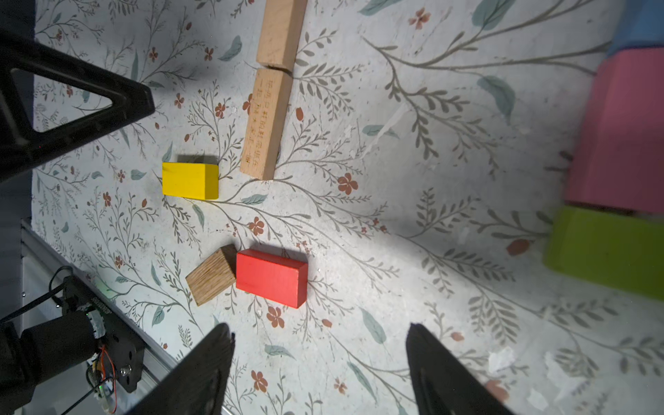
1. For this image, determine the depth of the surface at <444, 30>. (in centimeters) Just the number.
13.5
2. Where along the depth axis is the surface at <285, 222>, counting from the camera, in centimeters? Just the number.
18.9
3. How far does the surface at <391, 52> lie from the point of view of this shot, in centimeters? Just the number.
14.8
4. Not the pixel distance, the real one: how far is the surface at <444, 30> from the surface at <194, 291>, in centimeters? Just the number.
26.8
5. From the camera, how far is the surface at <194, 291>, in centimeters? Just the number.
21.8
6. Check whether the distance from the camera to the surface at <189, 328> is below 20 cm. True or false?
false
